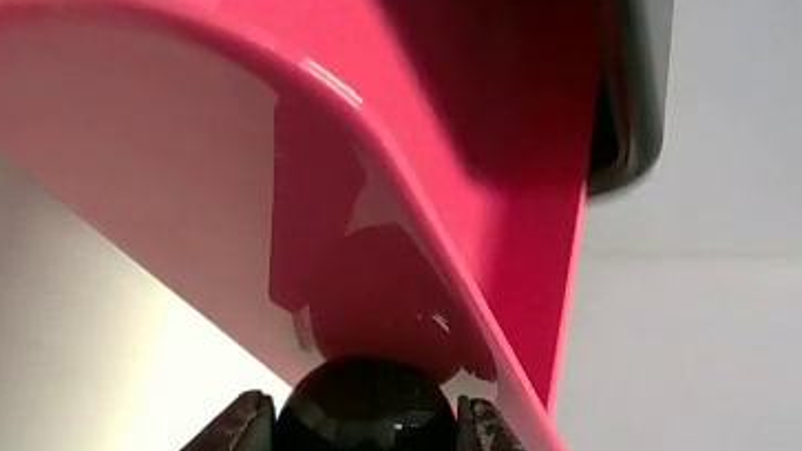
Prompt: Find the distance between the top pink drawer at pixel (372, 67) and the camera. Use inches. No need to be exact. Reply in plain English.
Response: The range from the camera to the top pink drawer at pixel (372, 67) is 7 in.

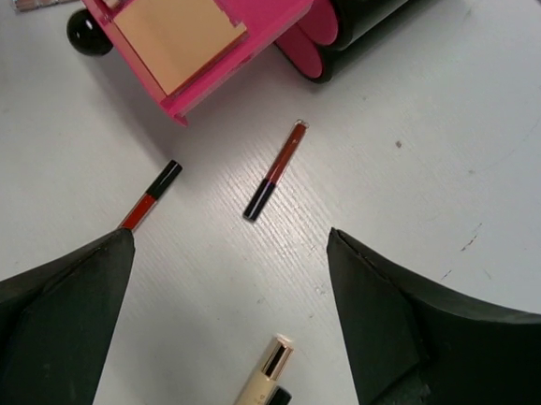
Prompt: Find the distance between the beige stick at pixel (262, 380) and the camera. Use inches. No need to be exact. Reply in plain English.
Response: The range from the camera to the beige stick at pixel (262, 380) is 12 in.

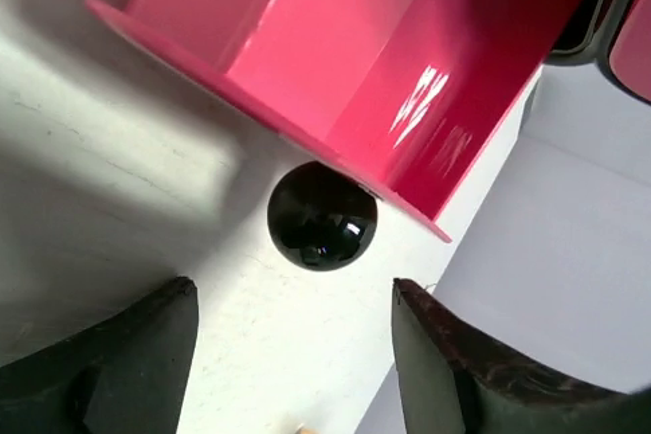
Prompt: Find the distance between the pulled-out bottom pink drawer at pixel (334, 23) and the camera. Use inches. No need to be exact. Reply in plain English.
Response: The range from the camera to the pulled-out bottom pink drawer at pixel (334, 23) is 6 in.

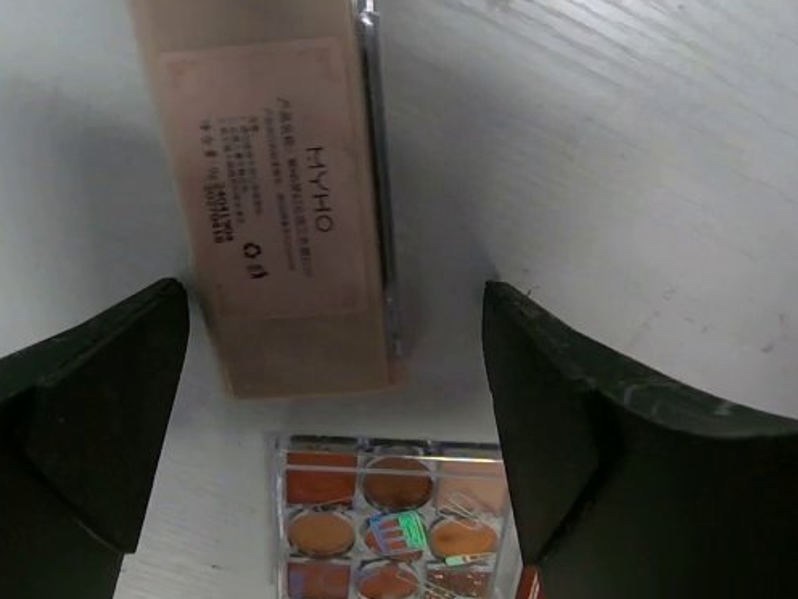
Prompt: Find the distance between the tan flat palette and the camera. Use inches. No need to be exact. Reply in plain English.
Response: The range from the camera to the tan flat palette is 5 in.

